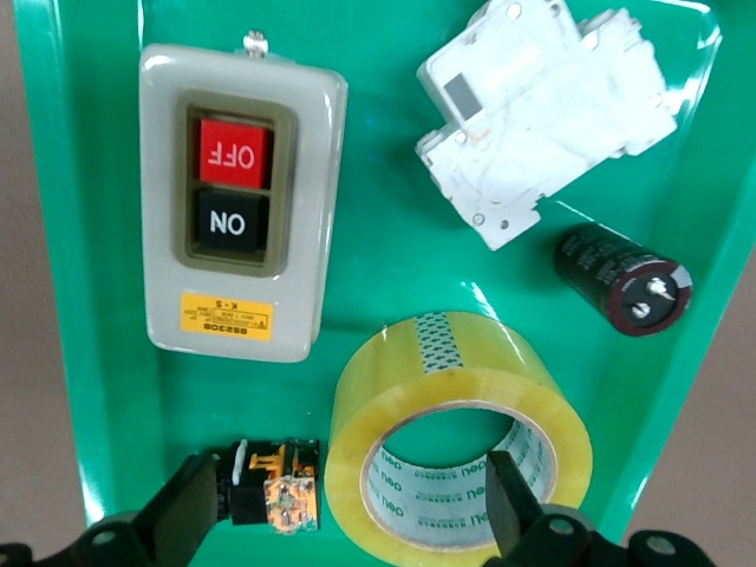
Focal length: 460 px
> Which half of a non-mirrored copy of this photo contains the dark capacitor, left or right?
right
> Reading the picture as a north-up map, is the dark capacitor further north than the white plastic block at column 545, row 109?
no
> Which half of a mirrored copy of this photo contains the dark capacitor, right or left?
left
